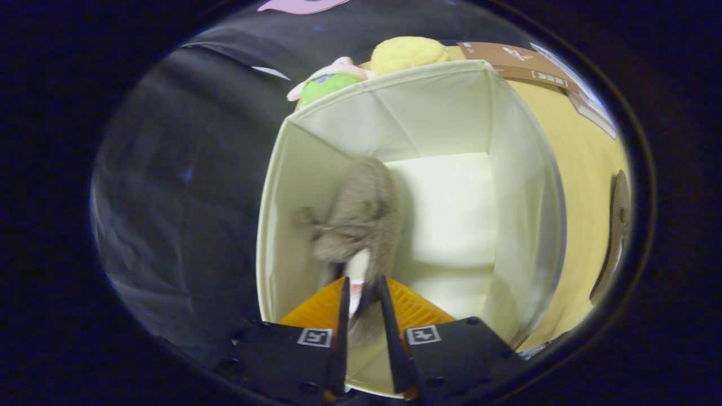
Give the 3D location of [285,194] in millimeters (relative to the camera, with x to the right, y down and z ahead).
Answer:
(-83, -19, 177)

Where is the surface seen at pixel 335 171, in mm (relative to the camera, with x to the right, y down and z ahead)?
(-41, -60, 240)

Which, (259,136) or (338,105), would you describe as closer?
(338,105)

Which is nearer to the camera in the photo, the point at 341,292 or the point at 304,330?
the point at 304,330

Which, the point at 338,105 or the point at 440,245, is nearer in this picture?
the point at 338,105

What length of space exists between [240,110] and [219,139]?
0.521 ft

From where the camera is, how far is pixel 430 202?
248mm

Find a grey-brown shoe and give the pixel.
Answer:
(361, 217)

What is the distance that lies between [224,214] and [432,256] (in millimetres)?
565

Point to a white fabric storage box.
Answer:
(510, 168)

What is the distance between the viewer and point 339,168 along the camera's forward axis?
0.25 metres

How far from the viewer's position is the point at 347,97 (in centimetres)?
13.6

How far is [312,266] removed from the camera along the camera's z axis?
19.9 cm

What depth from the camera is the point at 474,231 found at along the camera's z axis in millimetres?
207

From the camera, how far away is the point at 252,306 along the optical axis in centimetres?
44.7

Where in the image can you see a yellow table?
(581,186)

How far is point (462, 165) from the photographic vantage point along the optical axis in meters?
0.23

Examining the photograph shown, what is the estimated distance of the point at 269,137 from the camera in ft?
1.94

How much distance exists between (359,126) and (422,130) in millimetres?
70

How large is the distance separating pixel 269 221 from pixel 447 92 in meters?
0.21
